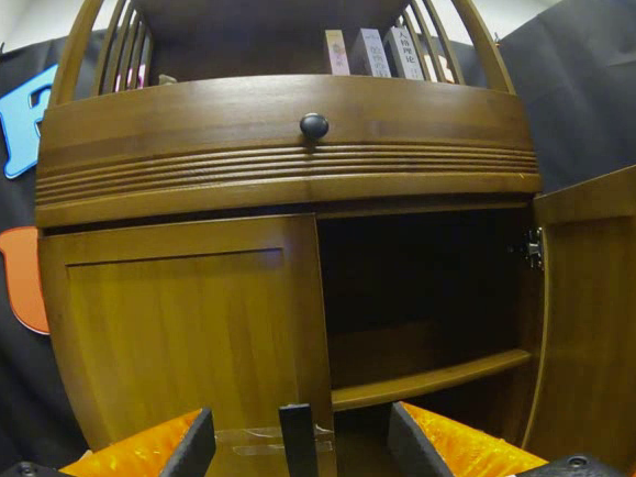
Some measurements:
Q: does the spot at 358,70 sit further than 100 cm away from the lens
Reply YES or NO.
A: NO
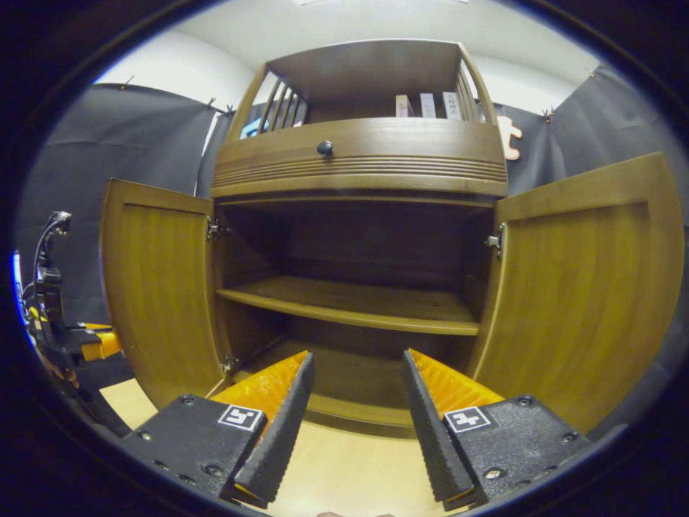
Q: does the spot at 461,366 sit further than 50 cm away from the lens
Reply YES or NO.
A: NO
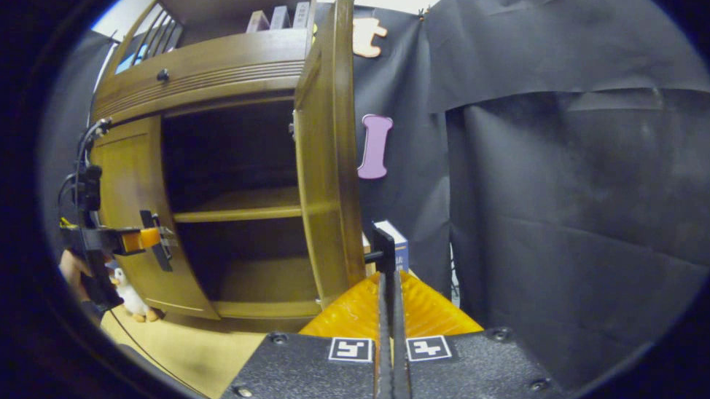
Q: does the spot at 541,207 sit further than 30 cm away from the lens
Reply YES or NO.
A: YES
